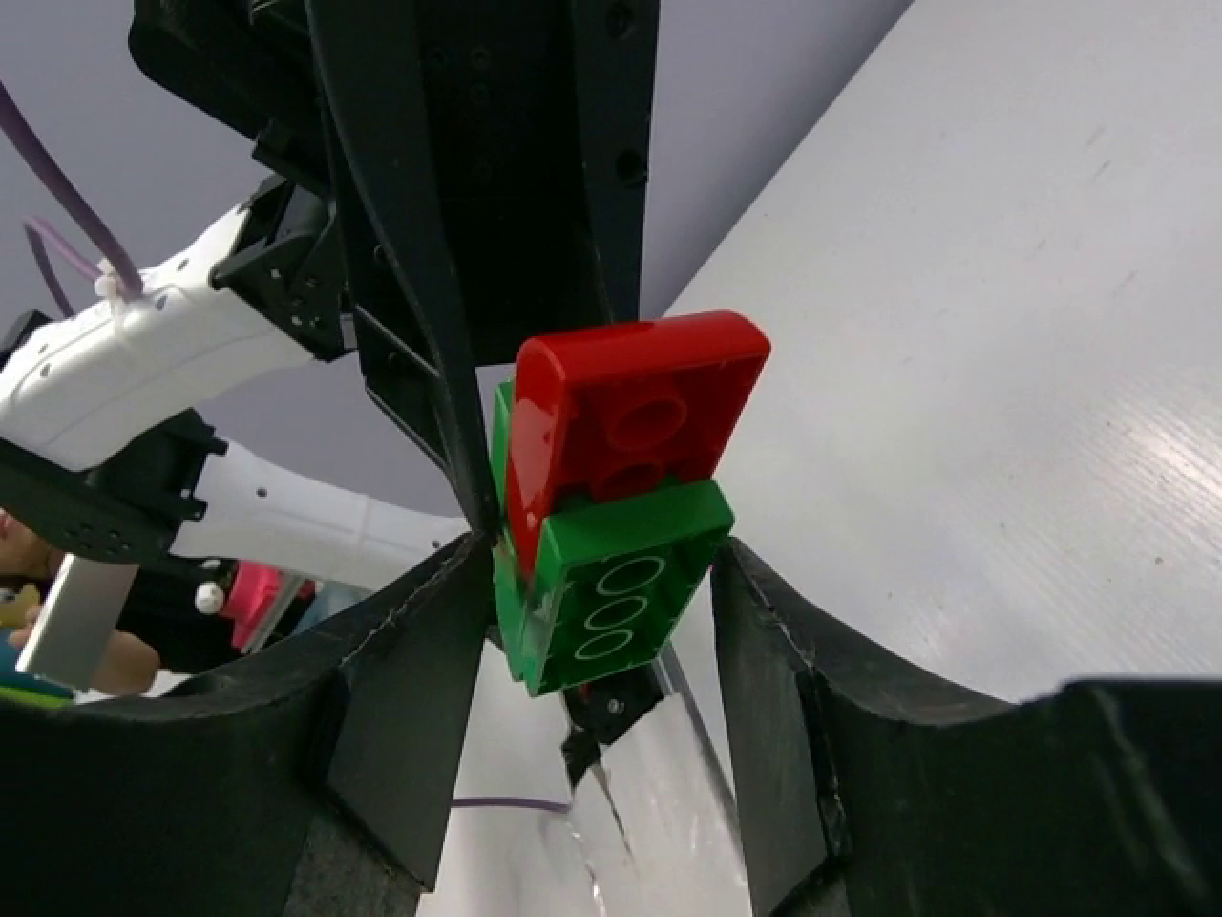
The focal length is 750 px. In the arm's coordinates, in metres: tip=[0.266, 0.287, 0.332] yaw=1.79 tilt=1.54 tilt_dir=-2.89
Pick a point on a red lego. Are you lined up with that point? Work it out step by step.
Red lego: pixel (640, 411)
Spot straight below the gripper: (598, 547)
Gap right in the picture ~ 0.040 m
Gap up in the picture ~ -0.005 m (measured in the arm's xy plane; from this camera angle, the point appears above the landing spot)
Picture right, in the arm's axes = (cos(yaw), sin(yaw)) = (cos(1.79), sin(1.79)) = (-0.217, 0.976)
Picture up, in the arm's axes = (-sin(yaw), cos(yaw)) = (-0.976, -0.217)
Move = gap right * picture right + gap up * picture up = 0.040 * (-0.217, 0.976) + (-0.005) * (-0.976, -0.217) = (-0.004, 0.040) m
Goal = tip + move = (0.266, 0.287) + (-0.004, 0.040) = (0.262, 0.327) m
Length of the move = sqrt((-0.004)**2 + 0.040**2) = 0.040 m
Lined up (within 0.02 m)? 0.040 >= 0.02, so no
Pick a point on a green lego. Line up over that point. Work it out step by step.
Green lego: pixel (621, 583)
Spot straight below the gripper: (598, 547)
Gap right in the picture ~ 0.011 m
Gap up in the picture ~ -0.014 m
Picture right, in the arm's axes = (cos(yaw), sin(yaw)) = (cos(1.79), sin(1.79)) = (-0.217, 0.976)
Picture up, in the arm's axes = (-sin(yaw), cos(yaw)) = (-0.976, -0.217)
Move = gap right * picture right + gap up * picture up = 0.011 * (-0.217, 0.976) + (-0.014) * (-0.976, -0.217) = (0.011, 0.014) m
Goal = tip + move = (0.266, 0.287) + (0.011, 0.014) = (0.277, 0.301) m
Length of the move = sqrt(0.011**2 + 0.014**2) = 0.018 m
Lined up before the move (within 0.02 m)? 0.018 < 0.02, so yes
